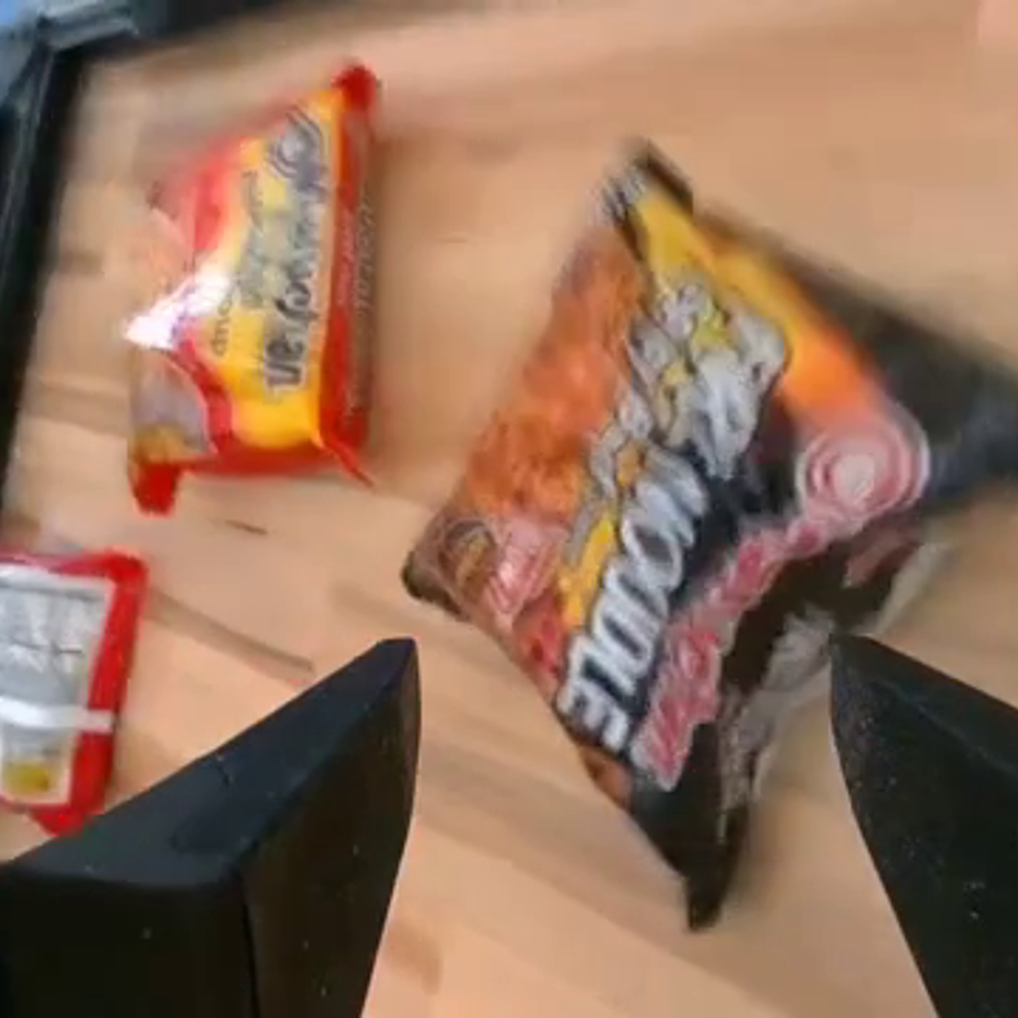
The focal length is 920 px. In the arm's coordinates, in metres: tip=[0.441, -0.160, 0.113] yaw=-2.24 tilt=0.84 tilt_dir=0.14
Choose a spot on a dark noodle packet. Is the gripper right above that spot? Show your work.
Dark noodle packet: pixel (742, 612)
Going straight down, the gripper lands at: (933, 678)
Offset right in the picture ≈ -0.025 m
Offset up in the picture ≈ 0.014 m
Picture right, in the arm's axes = (cos(yaw), sin(yaw)) = (cos(-2.24), sin(-2.24)) = (-0.620, -0.784)
Picture up, in the arm's axes = (-sin(yaw), cos(yaw)) = (0.784, -0.620)
Move = offset right × picture right + offset up × picture up = -0.025 × (-0.620, -0.784) + 0.014 × (0.784, -0.620) = (0.026, 0.011) m
New position = tip + move = (0.441, -0.160) + (0.026, 0.011) = (0.467, -0.149) m
Distance to move = √(0.026² + 0.011²) = 0.028 m
Lined up (within 0.02 m)? 0.028 ≥ 0.02, so no
